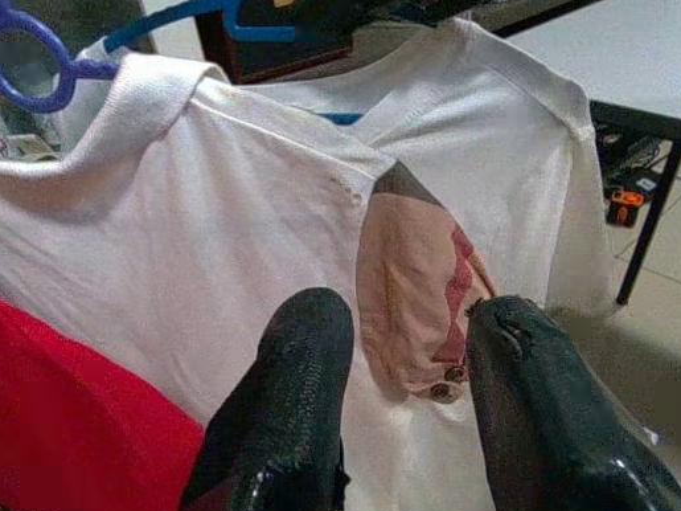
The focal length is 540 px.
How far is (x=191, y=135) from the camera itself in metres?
0.264

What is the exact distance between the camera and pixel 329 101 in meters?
0.330

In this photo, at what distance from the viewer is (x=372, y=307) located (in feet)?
1.052

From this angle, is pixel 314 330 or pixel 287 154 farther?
pixel 287 154

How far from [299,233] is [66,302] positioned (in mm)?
143

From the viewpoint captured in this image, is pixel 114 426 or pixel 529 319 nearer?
pixel 529 319

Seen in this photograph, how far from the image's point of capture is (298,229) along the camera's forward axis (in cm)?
29.5

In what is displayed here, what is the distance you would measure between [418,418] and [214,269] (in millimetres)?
184

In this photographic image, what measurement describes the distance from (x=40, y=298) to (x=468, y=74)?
276 mm

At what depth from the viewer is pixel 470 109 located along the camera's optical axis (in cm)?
30.9

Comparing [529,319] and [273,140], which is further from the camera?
[273,140]

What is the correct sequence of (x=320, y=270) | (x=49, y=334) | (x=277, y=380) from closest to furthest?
(x=277, y=380), (x=49, y=334), (x=320, y=270)

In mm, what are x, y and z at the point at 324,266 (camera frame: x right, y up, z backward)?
(-9, -7, -308)

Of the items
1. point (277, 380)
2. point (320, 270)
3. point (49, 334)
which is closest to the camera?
point (277, 380)

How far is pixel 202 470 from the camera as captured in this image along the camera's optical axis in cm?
6.3

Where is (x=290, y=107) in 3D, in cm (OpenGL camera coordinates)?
(-2.4, 7.0, -25.9)

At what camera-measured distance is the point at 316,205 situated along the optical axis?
28.5cm

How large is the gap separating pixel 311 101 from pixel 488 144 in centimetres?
10.9

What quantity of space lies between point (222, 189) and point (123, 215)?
0.181ft

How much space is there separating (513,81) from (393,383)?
0.199 m

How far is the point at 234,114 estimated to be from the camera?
0.854ft

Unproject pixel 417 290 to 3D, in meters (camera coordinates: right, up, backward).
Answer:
(0.042, -0.019, -0.293)

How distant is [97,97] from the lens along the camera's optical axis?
0.264 meters
